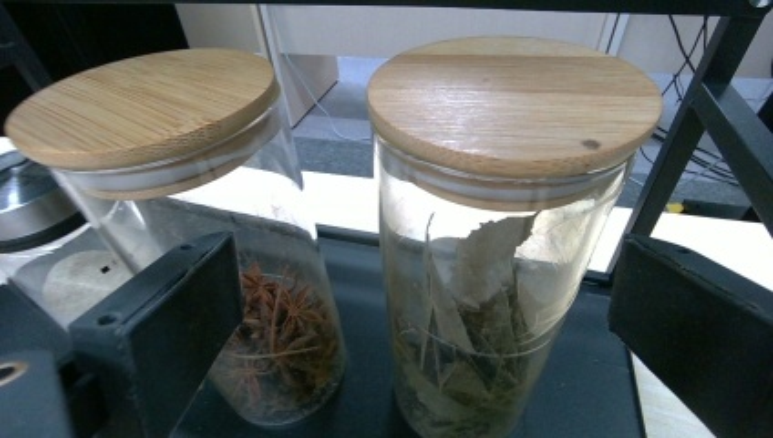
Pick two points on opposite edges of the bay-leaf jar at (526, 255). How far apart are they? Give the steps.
Actual size ≈ 12.0 cm
Endpoints: (509, 37), (537, 377)
Size in the image = √((537 − 509)² + (377 − 37)²) = 341 px
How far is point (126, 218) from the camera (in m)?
0.104
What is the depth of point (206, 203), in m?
0.105
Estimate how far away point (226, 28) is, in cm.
146.6
